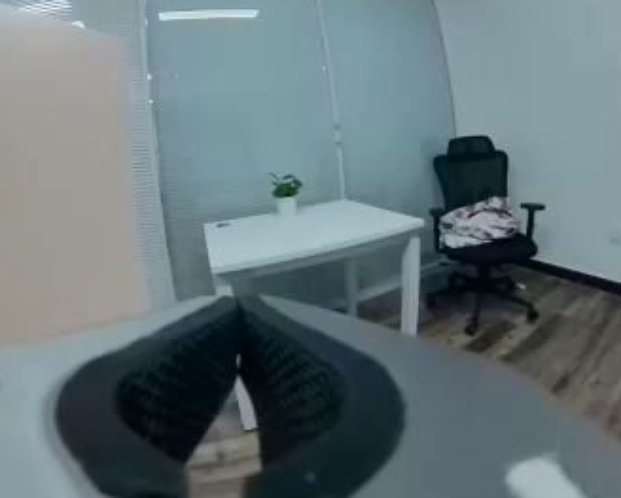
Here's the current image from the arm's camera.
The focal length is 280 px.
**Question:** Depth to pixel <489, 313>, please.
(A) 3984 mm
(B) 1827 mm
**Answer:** (B) 1827 mm

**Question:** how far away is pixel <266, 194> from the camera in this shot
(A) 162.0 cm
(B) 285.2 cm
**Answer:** (A) 162.0 cm

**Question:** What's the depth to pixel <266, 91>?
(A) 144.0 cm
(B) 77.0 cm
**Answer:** (A) 144.0 cm

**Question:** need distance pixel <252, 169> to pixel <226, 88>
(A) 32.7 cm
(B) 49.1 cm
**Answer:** (B) 49.1 cm

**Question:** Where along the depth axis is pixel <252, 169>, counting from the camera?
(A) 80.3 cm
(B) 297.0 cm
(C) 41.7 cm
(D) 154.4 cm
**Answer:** (D) 154.4 cm

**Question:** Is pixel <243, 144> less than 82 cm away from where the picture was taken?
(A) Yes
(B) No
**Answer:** (B) No

